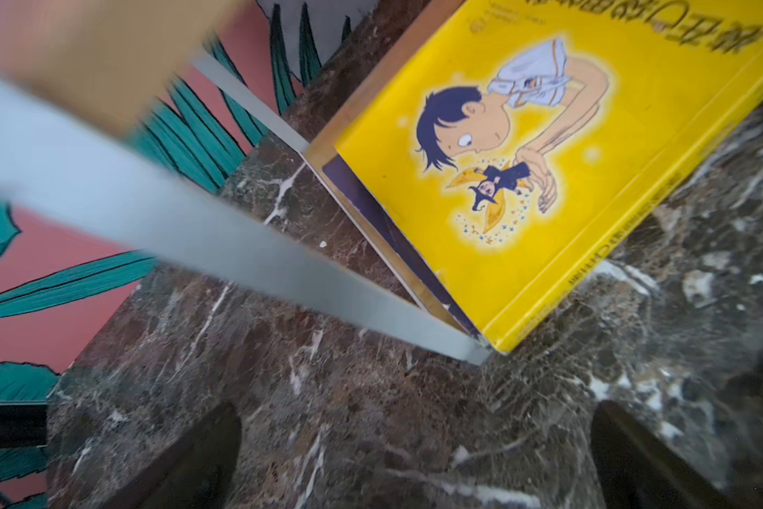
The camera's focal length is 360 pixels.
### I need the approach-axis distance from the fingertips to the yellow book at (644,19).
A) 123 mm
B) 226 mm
A) 123 mm

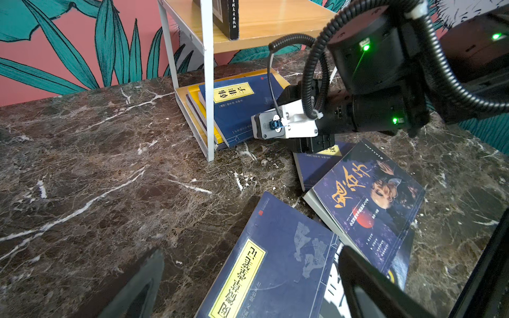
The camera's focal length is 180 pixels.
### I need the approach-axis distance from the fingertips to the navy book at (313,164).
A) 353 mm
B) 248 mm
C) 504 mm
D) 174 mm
B) 248 mm

